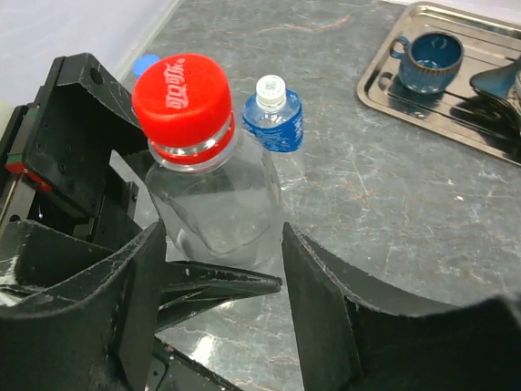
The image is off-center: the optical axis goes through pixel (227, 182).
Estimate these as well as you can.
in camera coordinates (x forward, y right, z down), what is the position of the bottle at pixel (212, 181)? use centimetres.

(13.0, -0.6, 0.0)

